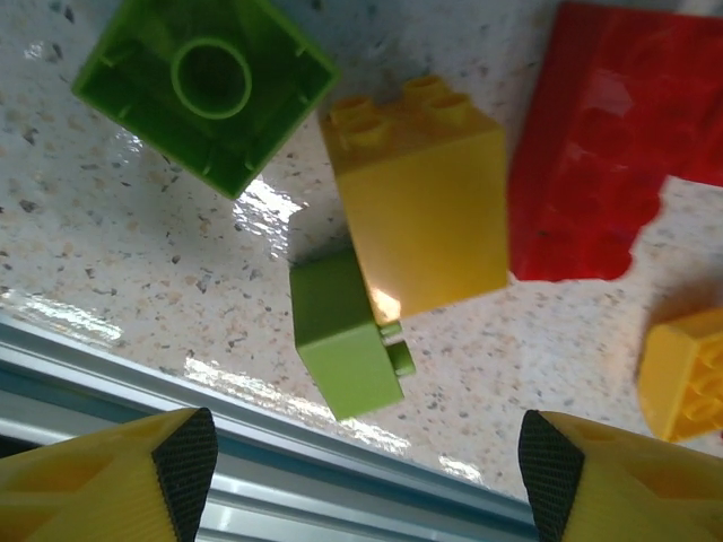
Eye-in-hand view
Is the x-value of the yellow brick near <418, 160> larger than that of the green brick near <211, 79> in the image?
A. no B. yes

B.

What sign is the green brick near <211, 79>'s horizontal offset from centre if leftward counts as positive, negative or positive?
A. negative B. positive

B.

